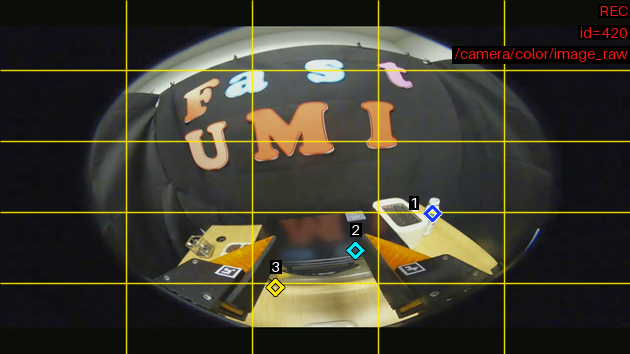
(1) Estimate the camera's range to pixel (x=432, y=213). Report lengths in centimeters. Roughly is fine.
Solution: 47
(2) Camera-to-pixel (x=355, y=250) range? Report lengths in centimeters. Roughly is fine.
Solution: 32
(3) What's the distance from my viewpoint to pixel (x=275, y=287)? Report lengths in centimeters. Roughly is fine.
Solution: 38
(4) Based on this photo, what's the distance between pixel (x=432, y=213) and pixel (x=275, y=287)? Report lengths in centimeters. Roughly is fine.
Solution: 61
